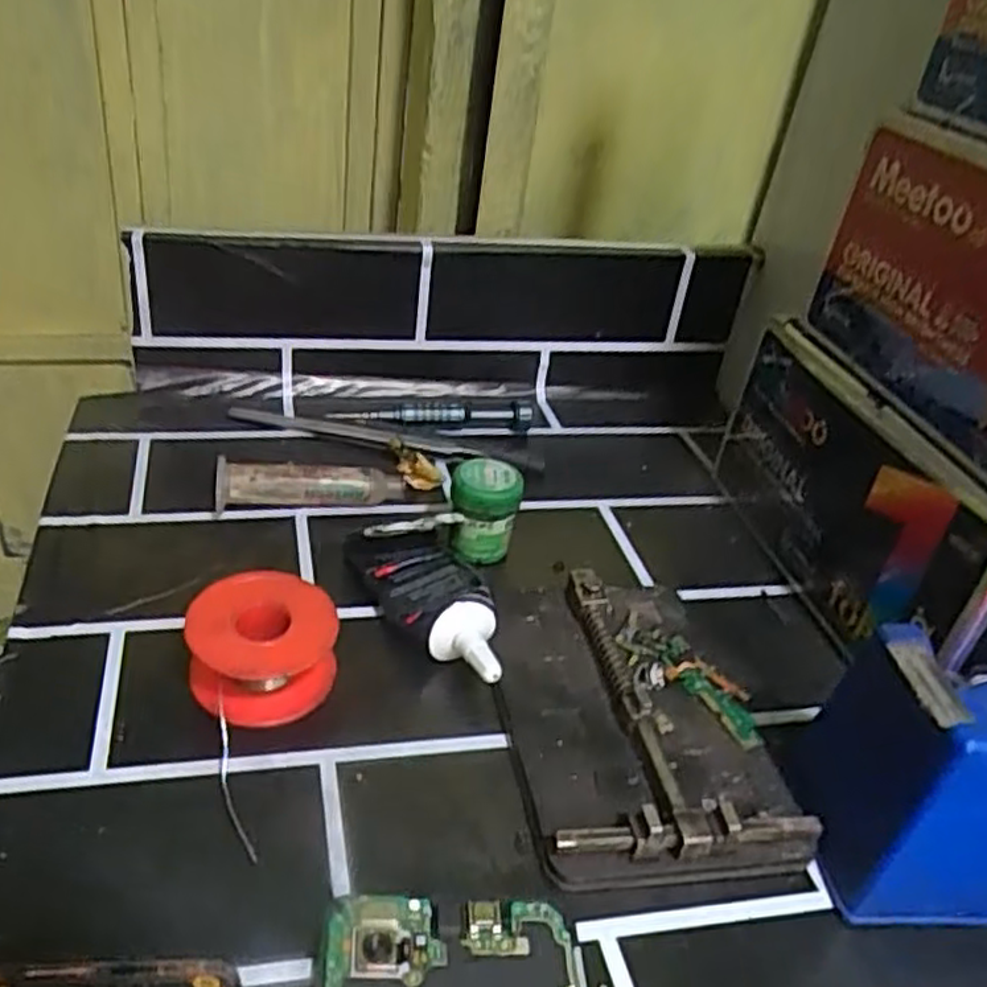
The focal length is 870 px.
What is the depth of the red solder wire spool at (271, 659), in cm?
32.1
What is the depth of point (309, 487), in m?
0.41
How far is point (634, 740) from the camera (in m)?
0.31
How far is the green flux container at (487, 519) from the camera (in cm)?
38.8
